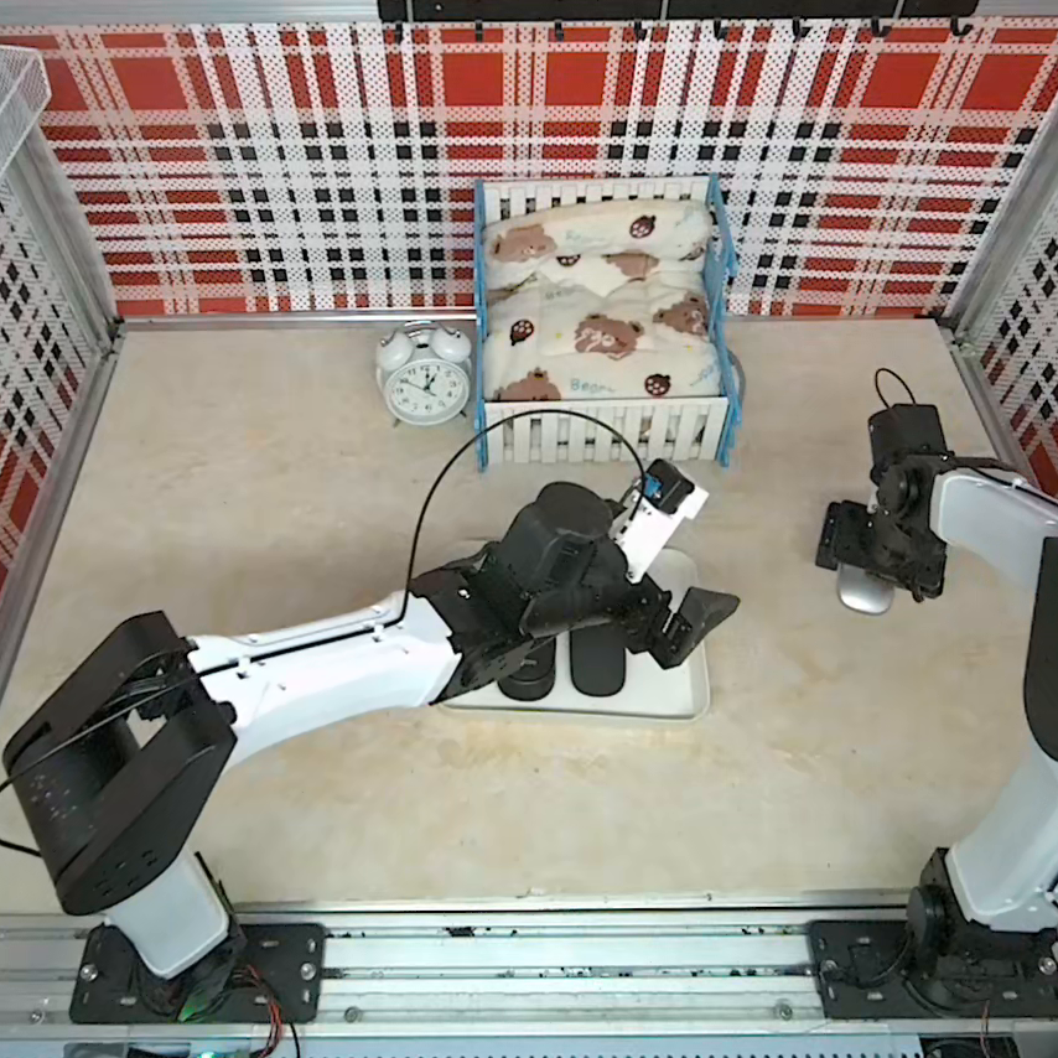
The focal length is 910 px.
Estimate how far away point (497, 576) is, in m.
0.649
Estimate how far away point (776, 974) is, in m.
0.761
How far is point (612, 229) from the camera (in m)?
1.094
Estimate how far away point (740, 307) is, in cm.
127.3
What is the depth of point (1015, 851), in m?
0.590
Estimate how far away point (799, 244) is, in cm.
120.2
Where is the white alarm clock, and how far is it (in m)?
(425, 379), 1.069 m
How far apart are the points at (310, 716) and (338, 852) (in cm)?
37.7
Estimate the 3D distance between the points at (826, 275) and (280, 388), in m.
0.745
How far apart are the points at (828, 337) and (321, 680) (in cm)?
93.6
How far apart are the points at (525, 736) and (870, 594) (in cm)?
41.6
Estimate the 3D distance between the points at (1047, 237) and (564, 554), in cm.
83.7
